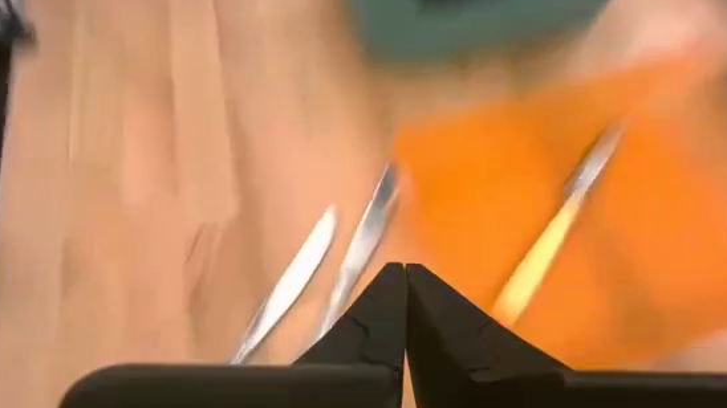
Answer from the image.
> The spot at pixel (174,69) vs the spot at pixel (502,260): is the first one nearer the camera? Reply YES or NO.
NO
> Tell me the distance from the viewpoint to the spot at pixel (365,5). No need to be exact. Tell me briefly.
Roughly 339 millimetres.
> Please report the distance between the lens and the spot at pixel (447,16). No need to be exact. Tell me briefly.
Around 338 millimetres.
